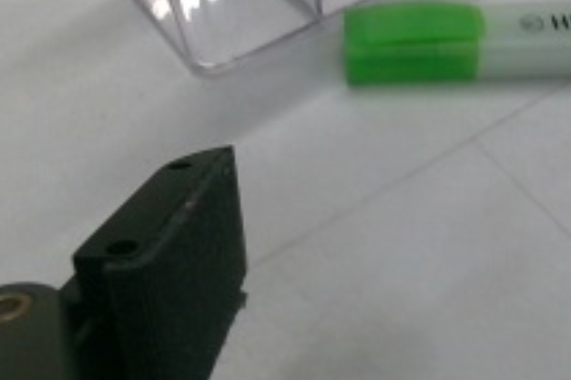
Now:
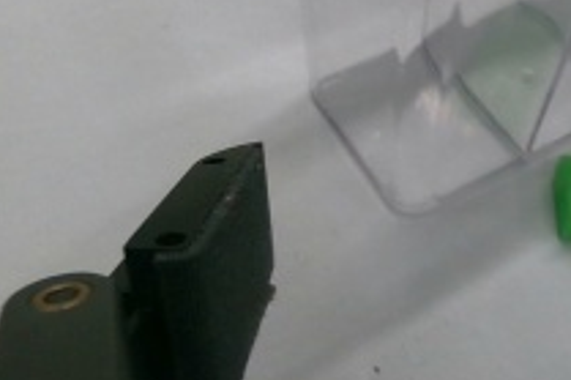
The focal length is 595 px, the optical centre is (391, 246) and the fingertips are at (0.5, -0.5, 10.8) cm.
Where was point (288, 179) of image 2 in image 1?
[102, 59]
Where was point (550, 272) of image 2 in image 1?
[340, 110]
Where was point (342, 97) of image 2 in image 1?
out of view
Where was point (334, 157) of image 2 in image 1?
[146, 37]
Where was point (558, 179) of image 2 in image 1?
[346, 33]
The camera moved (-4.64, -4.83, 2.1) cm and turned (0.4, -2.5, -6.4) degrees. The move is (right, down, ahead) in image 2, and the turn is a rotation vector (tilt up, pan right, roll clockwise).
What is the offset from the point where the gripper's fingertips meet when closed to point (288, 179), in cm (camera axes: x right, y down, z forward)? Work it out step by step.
Match in image 1: (102, 59)
Lens distortion: small
Without the rotation = (102, 59) rotated by (-0.4, 2.5, 6.4) degrees = (156, 38)
Parallax in y = 38 − 179 = -141 px
Pixels from centre = 38 − 246 = -208 px
Depth = (focal length × move down − pixels from centre × move ahead) / parallax = (595 × (-4.83) − (-208) × 2.1) / (-141) = (-2873.85 − (-436.8)) / (-141) = -2437.05 / (-141) = 17.3 cm
Right of the camera = (x − centre x) × depth / focal length = (288 − 391) × 17.3 / 595 = -3.0 cm
Down from the camera = (y − centre y) × depth / focal length = (179 − 246) × 17.3 / 595 = -1.9 cm
Offset = (right, down, depth) − fingertips = (-3.0, -1.9, 17.3) − (0.5, -0.5, 10.8) = (-3.5, -1.4, 6.5) cm
Between the fingers? no
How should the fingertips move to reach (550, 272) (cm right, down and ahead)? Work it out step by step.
Match in image 1: (340, 110)
Lens distortion: small
Without the rotation = (340, 110) rotated by (-0.4, 2.5, 6.4) degrees = (381, 111)
Parallax in x = 381 − 550 = -169 px
Pixels from centre = 381 − 391 = -10 px
Depth = (focal length × move right − pixels from centre × move ahead) / parallax = (595 × (-4.64) − (-10) × 2.1) / (-169) = (-2760.8 − (-21)) / (-169) = -2739.8 / (-169) = 16.2 cm
Right of the camera = (x − centre x) × depth / focal length = (550 − 391) × 16.2 / 595 = 4.3 cm
Down from the camera = (y − centre y) × depth / focal length = (272 − 246) × 16.2 / 595 = 0.7 cm
Offset = (right, down, depth) − fingertips = (4.3, 0.7, 16.2) − (0.5, -0.5, 10.8) = (3.8, 1.2, 5.4) cm
Between the fingers? no
